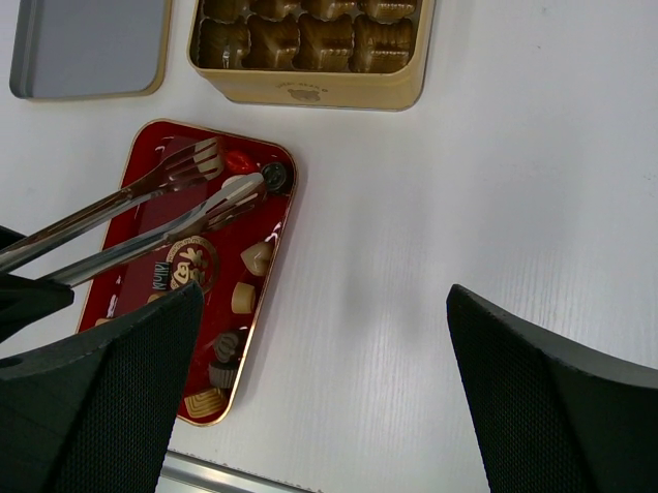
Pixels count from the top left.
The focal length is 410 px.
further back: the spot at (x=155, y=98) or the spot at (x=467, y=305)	The spot at (x=155, y=98).
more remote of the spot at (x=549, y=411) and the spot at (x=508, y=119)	The spot at (x=508, y=119).
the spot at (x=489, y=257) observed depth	11.6in.
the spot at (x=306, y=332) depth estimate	12.9in.
